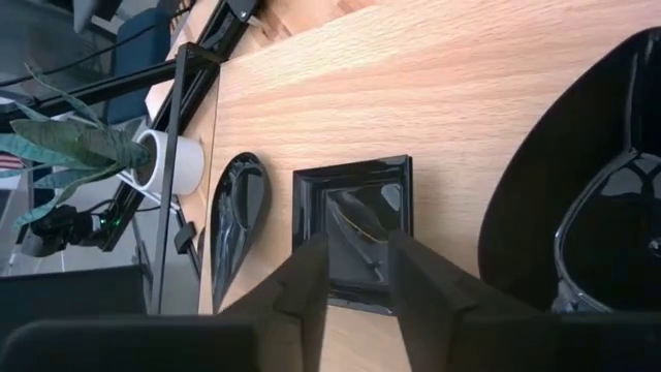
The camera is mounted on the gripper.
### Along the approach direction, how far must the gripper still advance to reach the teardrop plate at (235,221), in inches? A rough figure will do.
Estimated 3 inches.

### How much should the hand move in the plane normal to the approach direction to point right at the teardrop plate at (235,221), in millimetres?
It's 66 millimetres to the left and 34 millimetres down.

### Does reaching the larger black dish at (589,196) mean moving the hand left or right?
right

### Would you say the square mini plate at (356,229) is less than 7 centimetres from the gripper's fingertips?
yes

